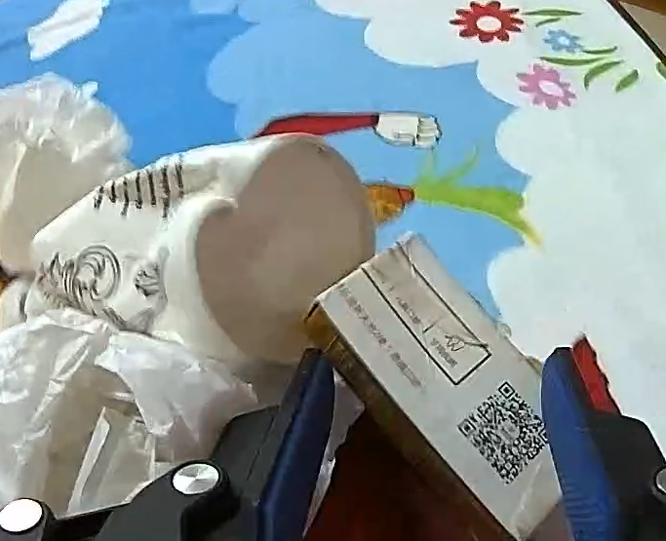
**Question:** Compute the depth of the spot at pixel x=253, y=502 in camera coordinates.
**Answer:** Around 0.078 metres.

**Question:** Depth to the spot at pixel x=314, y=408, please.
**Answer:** Around 0.102 metres.

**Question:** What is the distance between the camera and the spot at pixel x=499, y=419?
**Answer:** Around 0.116 metres.

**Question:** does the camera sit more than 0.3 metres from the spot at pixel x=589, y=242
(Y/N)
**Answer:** N.

